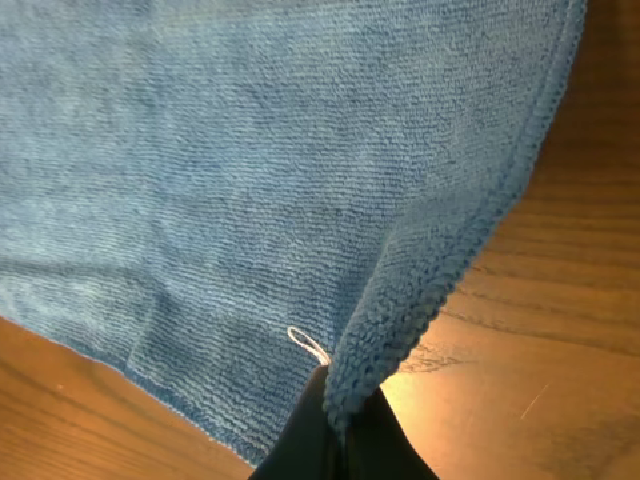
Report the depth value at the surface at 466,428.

Approximately 15.8 cm.

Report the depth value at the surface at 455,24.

Approximately 12.9 cm.

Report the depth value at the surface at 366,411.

Approximately 7.0 cm.

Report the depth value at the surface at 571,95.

Approximately 12.2 cm.

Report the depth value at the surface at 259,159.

Approximately 16.1 cm.

